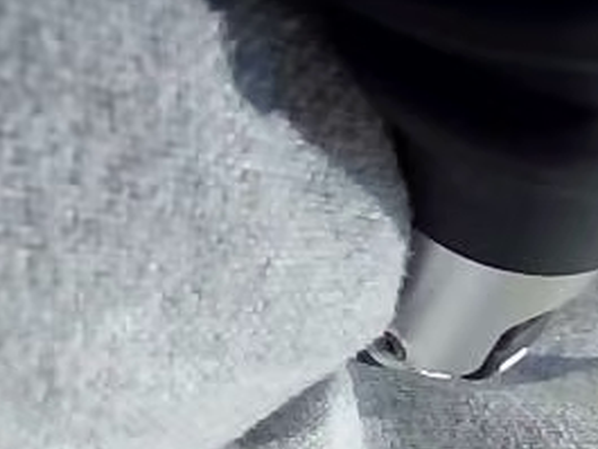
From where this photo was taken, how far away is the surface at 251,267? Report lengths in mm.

66

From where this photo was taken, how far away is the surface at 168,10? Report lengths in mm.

61

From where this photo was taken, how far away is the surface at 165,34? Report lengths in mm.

61

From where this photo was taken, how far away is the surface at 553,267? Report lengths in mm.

76

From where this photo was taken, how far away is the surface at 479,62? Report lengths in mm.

65

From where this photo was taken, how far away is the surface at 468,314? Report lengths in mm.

87

